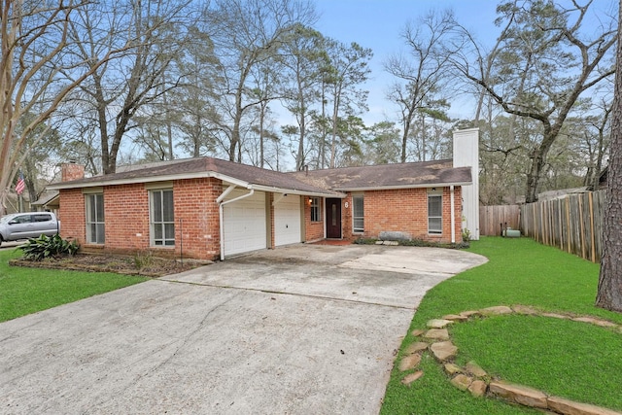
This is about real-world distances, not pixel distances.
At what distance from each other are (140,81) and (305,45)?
1131 cm

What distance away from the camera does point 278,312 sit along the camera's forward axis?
14.6ft

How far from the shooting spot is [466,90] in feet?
58.9

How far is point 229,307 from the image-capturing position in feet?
15.4

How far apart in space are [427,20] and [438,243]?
15975mm

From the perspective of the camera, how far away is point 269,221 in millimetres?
10984

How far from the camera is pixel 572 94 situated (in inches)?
598

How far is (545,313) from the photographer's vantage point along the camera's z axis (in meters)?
3.80

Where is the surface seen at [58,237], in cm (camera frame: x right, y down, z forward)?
(-771, 92, 980)

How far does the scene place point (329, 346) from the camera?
338 centimetres

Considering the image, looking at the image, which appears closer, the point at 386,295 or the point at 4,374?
the point at 4,374

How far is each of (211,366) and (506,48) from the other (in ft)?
71.1

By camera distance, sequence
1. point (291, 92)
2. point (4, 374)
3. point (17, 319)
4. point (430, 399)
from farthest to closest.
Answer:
point (291, 92), point (17, 319), point (4, 374), point (430, 399)

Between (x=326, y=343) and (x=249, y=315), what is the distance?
1347mm

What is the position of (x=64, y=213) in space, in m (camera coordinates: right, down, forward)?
(-8.35, 0.20, 10.86)

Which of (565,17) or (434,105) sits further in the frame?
(434,105)

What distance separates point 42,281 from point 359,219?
10.7 metres

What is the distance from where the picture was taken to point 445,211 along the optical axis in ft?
40.0

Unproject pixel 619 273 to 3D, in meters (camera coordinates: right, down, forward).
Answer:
(3.61, 0.77, 3.75)

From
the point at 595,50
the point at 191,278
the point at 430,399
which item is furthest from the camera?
the point at 595,50

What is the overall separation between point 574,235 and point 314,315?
827 cm

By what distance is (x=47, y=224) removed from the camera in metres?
16.2
